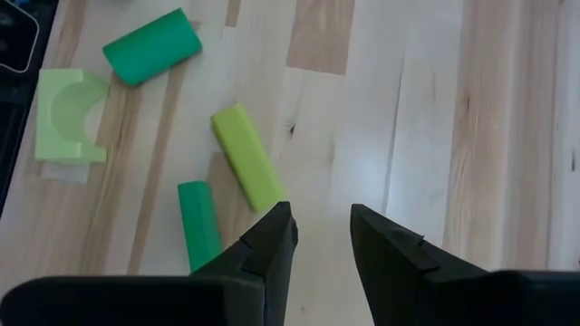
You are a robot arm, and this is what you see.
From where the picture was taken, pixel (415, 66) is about 228 mm away.
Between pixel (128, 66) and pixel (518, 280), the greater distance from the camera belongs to pixel (128, 66).
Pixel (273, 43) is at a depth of 228 mm.
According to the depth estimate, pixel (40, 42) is 219 mm from the camera.
